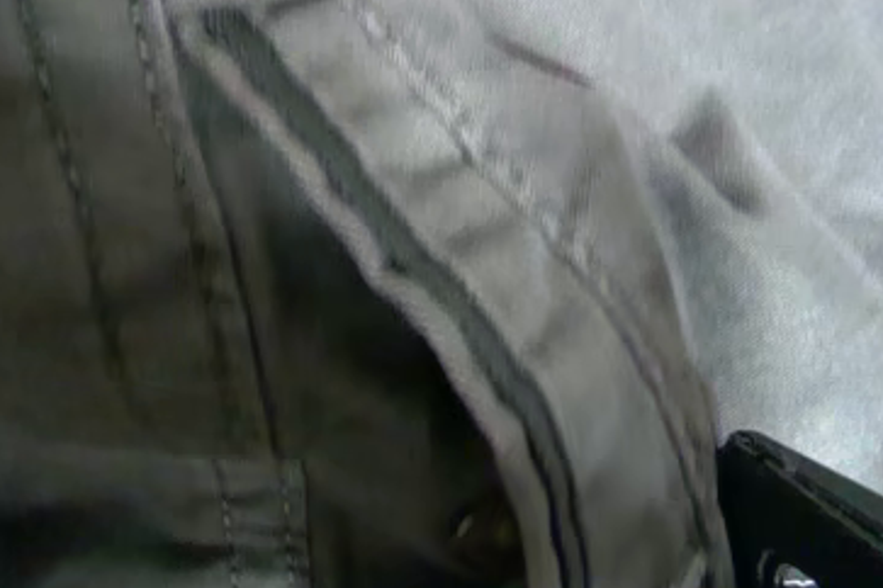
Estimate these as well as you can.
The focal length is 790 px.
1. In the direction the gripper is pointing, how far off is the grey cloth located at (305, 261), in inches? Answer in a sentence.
The grey cloth located at (305, 261) lies ahead of the gripper tips, along the gripper axis, by 1.1 in.
